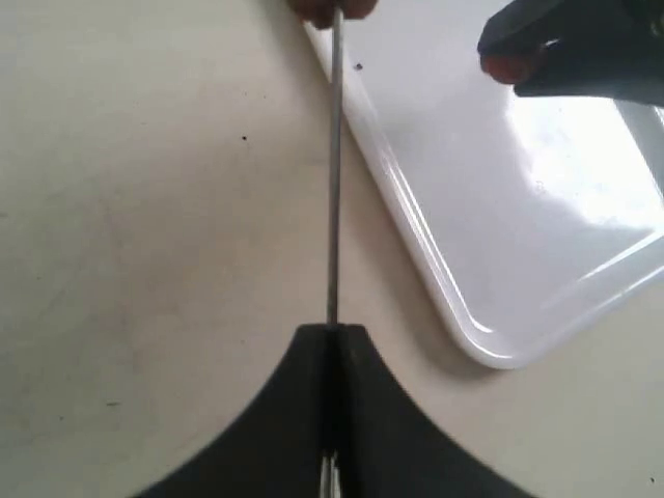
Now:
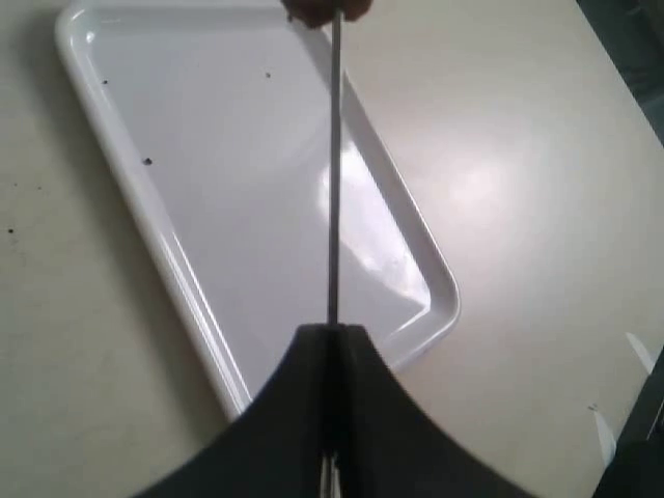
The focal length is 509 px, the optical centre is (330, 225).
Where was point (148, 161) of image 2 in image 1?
[359, 66]
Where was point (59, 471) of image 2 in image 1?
hidden
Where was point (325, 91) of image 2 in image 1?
out of view
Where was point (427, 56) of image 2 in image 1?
out of view
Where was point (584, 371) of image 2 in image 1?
out of view
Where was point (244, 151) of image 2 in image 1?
[452, 55]
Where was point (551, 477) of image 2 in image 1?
out of view
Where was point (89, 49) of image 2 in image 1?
out of view
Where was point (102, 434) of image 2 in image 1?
hidden
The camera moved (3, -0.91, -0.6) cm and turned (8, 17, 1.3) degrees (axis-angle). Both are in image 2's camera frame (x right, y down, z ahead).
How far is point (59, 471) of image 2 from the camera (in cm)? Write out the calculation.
Same point in image 1: hidden, so can't triangulate
Depth by eye ≈ 20.2 cm
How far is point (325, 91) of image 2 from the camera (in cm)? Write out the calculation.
Same point in image 1: out of view, so can't triangulate
Depth by eye ≈ 37.3 cm
